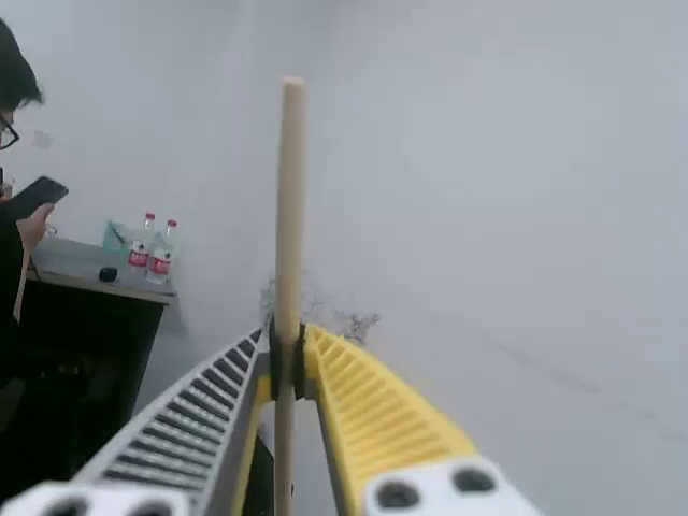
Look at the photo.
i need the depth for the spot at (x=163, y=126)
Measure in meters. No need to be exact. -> about 1.65 m
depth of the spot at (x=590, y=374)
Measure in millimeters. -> about 571 mm
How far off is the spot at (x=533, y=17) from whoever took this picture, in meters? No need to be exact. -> about 0.74 m
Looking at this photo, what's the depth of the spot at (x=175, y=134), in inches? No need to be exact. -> about 65 in
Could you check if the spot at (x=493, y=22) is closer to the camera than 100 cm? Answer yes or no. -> yes
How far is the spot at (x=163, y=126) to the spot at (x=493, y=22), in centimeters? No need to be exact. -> about 118 cm
